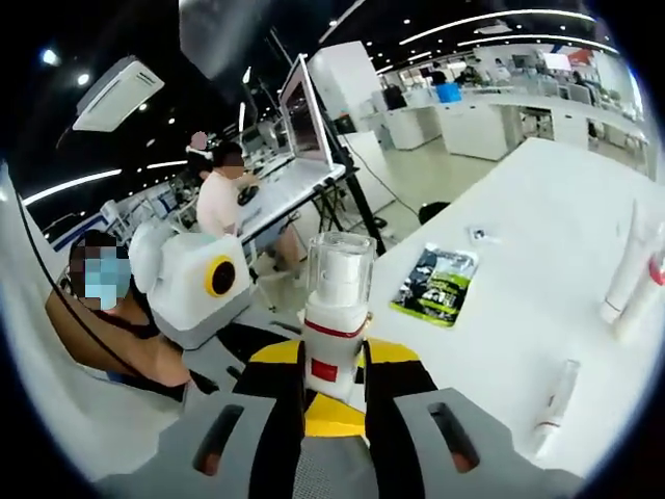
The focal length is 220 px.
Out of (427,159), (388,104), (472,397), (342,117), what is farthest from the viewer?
(342,117)

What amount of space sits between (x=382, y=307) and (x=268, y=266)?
1.75m

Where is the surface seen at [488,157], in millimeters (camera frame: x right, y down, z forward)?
(1866, -1058, 2017)

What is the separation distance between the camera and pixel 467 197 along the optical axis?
0.48 m

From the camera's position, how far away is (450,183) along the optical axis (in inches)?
78.02

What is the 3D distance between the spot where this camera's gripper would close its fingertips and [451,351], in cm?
19.8

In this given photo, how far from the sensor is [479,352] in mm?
212

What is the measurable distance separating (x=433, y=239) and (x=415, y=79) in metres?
5.81

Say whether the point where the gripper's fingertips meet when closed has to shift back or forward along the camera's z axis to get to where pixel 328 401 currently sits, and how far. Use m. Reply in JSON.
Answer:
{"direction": "back", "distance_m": 0.023}

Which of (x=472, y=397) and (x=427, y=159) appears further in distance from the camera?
(x=427, y=159)

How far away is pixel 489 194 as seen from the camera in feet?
1.46

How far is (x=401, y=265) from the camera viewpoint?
40.4 centimetres

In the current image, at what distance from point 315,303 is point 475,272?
0.32m

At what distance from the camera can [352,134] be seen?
1.97 meters

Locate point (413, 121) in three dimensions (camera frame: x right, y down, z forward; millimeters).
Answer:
(1290, -2031, 3027)

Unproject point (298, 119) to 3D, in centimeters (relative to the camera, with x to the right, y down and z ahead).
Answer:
(-8.4, -30.0, 45.8)

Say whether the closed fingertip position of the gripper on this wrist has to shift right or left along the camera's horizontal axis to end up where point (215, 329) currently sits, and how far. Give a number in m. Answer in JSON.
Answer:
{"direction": "left", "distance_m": 0.091}

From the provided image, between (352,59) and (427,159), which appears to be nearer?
(427,159)

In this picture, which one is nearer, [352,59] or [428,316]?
[428,316]

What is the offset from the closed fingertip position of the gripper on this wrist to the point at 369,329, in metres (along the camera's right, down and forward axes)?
(0.044, 0.076, 0.196)

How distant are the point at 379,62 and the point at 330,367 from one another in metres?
6.22

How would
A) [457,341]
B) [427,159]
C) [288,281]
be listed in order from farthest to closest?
[427,159], [288,281], [457,341]

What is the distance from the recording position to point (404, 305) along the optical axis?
0.33 m

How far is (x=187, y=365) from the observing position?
9.7cm

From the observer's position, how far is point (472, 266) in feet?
1.05

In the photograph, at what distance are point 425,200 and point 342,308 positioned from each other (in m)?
2.08

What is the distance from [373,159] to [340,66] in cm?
312.1
